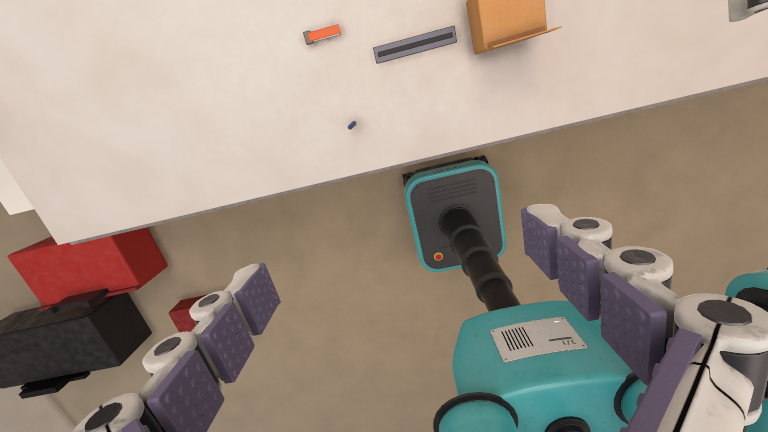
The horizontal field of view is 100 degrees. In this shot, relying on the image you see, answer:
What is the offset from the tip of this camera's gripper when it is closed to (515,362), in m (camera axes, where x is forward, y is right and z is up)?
(0.539, 0.275, -0.292)

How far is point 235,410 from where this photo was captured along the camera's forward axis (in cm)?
250.7

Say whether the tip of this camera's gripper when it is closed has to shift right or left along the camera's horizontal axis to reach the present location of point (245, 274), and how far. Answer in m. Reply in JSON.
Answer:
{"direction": "left", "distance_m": 0.064}

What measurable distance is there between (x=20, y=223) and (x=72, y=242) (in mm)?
1268

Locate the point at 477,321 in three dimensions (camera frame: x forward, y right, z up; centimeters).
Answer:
(83.5, 24.1, -27.2)

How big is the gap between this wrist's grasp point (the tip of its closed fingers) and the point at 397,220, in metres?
1.78

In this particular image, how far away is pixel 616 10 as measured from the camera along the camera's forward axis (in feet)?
2.97

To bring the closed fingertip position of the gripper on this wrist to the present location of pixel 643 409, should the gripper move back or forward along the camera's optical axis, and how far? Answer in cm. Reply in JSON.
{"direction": "back", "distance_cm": 9.4}

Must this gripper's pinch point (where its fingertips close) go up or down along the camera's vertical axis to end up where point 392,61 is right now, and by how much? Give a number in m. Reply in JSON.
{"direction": "up", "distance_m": 0.475}

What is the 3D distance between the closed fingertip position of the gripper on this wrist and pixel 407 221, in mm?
1789

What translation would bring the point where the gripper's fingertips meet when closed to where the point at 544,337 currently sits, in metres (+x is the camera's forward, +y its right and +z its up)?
(0.576, 0.355, -0.253)

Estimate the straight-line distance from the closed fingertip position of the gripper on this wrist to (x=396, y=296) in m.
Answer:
2.04

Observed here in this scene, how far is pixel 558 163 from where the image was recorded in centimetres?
179.9

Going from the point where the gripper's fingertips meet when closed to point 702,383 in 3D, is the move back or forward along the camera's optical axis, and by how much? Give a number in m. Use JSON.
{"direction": "back", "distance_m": 0.092}

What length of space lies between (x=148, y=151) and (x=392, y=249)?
1.32m

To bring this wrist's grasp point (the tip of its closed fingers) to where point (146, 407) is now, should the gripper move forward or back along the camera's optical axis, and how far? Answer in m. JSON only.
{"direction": "back", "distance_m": 0.059}

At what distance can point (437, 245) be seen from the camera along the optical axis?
5.647ft

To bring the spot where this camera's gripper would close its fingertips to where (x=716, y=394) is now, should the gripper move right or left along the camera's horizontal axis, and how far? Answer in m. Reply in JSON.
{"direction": "right", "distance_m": 0.055}

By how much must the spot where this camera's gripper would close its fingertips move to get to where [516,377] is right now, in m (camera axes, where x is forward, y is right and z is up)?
(0.507, 0.264, -0.308)

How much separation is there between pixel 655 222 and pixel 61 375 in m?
3.72
